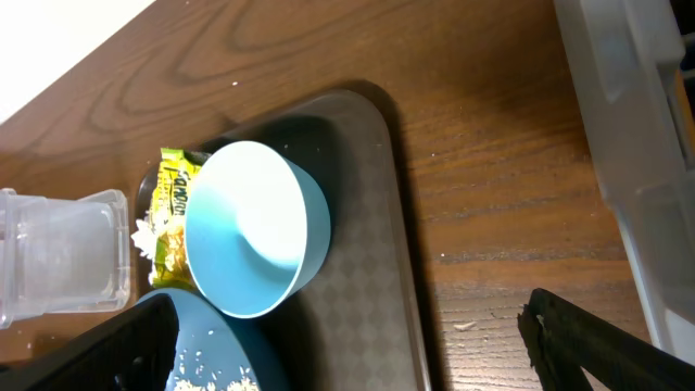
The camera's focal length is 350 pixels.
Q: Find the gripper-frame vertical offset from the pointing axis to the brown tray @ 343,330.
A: down 11.8 centimetres
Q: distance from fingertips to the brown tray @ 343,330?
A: 16.3 centimetres
